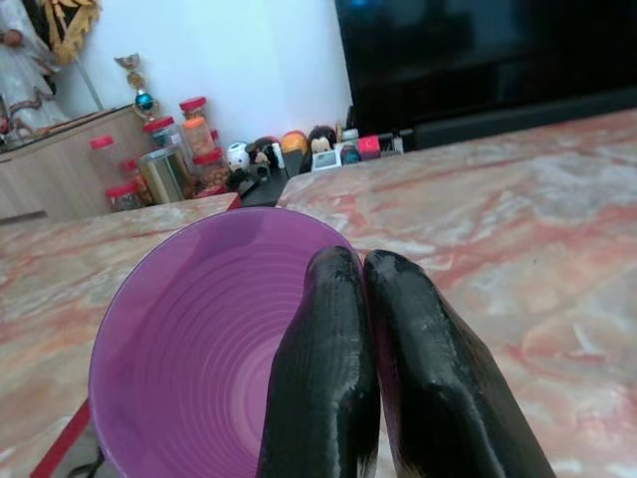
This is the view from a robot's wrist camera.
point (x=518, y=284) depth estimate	37.9cm
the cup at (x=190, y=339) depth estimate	13.3cm
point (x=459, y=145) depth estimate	79.1cm
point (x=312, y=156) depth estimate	119.1cm
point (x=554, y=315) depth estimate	33.6cm
